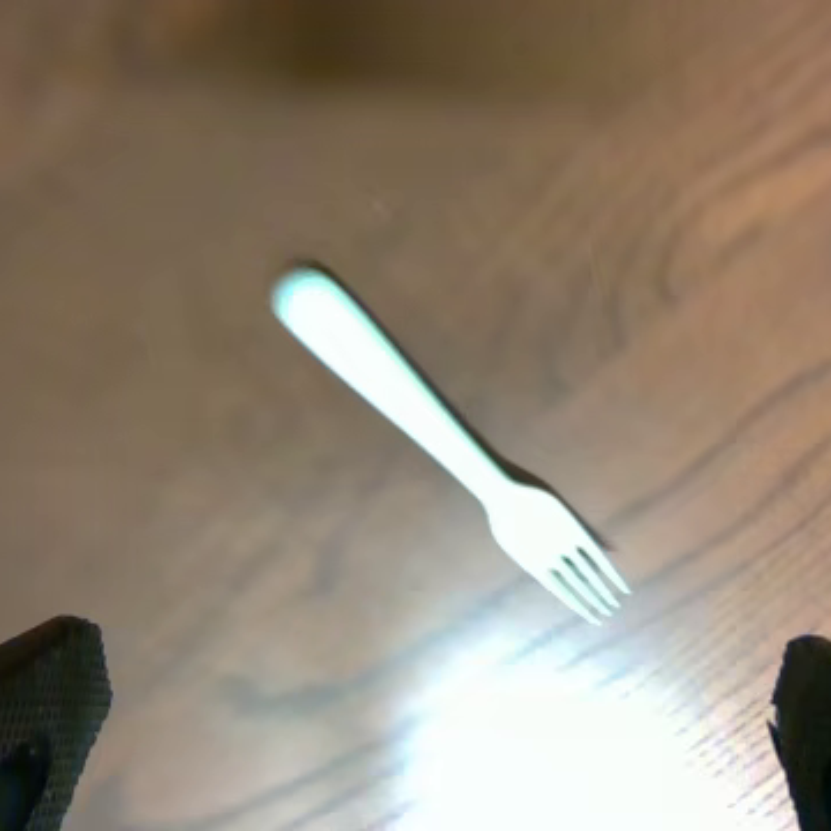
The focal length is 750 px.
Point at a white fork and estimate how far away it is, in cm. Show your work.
Location: (541, 534)
Endpoints: (284, 279), (614, 608)
Size in pixels = sqrt((614 - 284)^2 + (608 - 279)^2) = 466 px
Physical size: about 17.0 cm
Depth = focal length * physical size / size in pixels = 750 * 17.0 / 466 = 27.4 cm
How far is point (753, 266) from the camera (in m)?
0.269
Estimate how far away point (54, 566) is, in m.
0.270
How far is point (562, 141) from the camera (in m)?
0.262
